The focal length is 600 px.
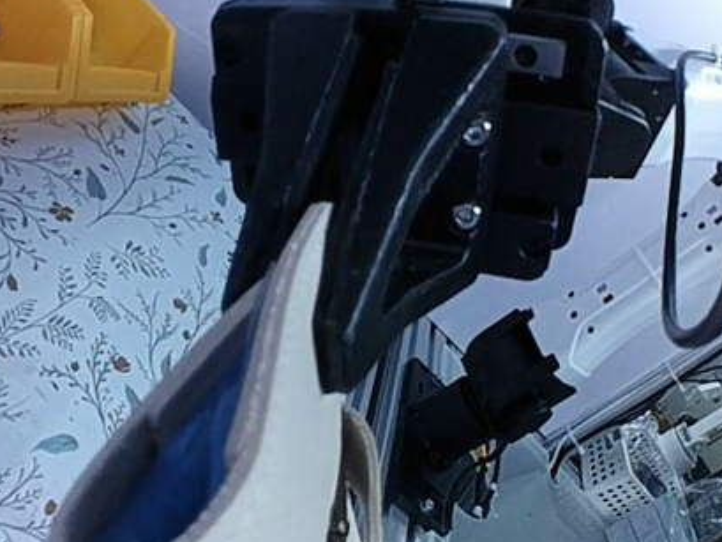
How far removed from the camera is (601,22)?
7.72 inches

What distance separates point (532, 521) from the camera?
603mm

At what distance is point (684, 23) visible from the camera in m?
0.54

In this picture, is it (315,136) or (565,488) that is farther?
(565,488)

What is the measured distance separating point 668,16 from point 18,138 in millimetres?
617

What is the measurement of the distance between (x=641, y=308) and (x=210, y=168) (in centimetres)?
39.9

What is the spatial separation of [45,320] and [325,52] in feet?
0.86

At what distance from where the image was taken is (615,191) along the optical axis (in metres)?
0.63

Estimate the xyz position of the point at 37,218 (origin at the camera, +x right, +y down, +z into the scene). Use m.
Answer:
(-0.206, -0.035, 0.346)

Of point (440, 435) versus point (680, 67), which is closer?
point (680, 67)

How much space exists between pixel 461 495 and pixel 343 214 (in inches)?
18.99

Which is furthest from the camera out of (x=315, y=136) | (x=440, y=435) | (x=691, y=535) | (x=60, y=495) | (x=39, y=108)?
(x=691, y=535)

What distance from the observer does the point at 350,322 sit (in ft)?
0.28

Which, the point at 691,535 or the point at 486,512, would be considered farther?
the point at 691,535

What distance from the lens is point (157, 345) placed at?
1.193 ft

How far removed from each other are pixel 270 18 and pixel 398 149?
2.19 inches

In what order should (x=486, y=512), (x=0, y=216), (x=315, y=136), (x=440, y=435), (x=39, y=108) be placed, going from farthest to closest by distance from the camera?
(x=486, y=512) → (x=440, y=435) → (x=39, y=108) → (x=0, y=216) → (x=315, y=136)

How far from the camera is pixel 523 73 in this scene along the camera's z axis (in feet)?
0.45

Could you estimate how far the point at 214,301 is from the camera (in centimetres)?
43.8

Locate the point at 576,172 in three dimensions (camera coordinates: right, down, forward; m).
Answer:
(0.055, -0.025, 0.147)

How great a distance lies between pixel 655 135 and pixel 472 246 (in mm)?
166

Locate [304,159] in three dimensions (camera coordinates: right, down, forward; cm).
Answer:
(-1.0, -1.9, 10.1)

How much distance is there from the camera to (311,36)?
12.0 cm
